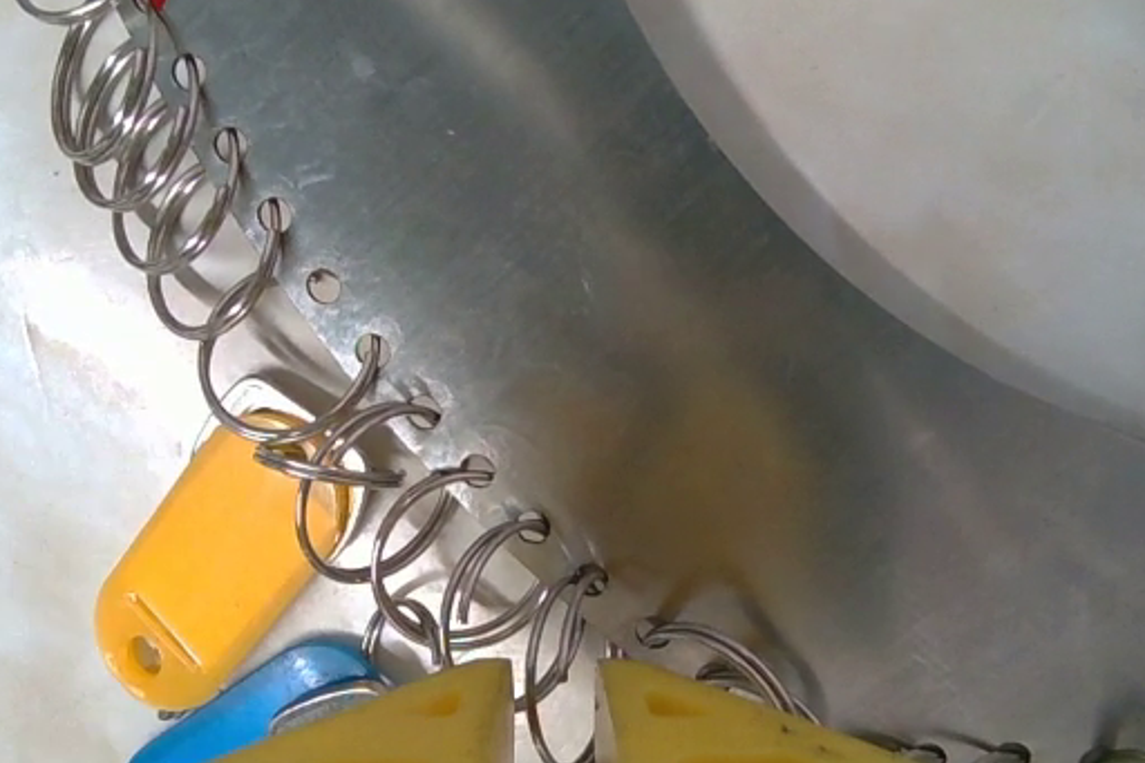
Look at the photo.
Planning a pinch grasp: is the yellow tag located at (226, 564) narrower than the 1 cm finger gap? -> No.
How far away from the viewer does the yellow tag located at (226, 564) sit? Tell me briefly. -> The distance between the lens and the yellow tag located at (226, 564) is 5 in.
